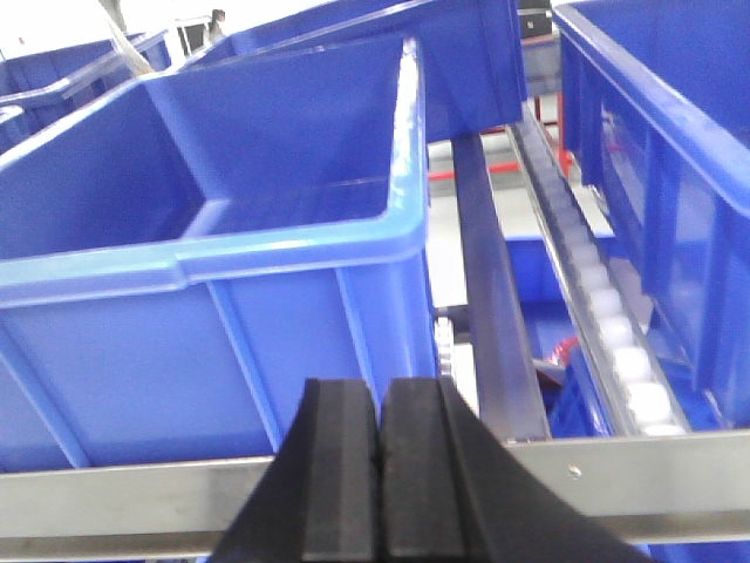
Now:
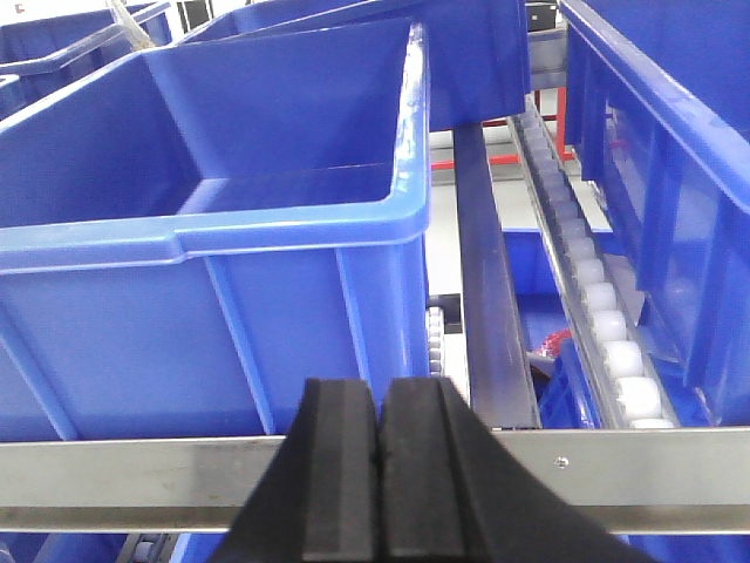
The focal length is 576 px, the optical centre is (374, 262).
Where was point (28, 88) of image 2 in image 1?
[32, 120]
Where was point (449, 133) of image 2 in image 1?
[448, 144]
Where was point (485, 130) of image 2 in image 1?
[485, 140]
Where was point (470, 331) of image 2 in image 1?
[477, 342]
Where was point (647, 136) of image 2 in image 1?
[643, 141]
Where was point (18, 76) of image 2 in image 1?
[21, 109]
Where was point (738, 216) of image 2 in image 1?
[736, 217]
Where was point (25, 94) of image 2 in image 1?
[28, 126]
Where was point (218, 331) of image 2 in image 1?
[224, 354]
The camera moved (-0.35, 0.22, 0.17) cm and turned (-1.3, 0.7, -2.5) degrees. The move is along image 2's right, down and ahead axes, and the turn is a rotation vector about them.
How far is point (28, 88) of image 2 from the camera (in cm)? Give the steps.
In image 1: (32, 120)
Lens distortion: small
Without the rotation = (32, 120) rotated by (1.3, -0.7, 2.5) degrees = (27, 90)
Shift in y = 90 - 88 = 2 px, too small to triangulate
Estimated depth ≈ 72.3 cm
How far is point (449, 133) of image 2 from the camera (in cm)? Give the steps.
In image 1: (448, 144)
Lens distortion: small
Without the rotation = (448, 144) rotated by (1.3, -0.7, 2.5) degrees = (447, 134)
Shift in x = 447 - 449 = -2 px, too small to triangulate
Estimated depth ≈ 76.4 cm
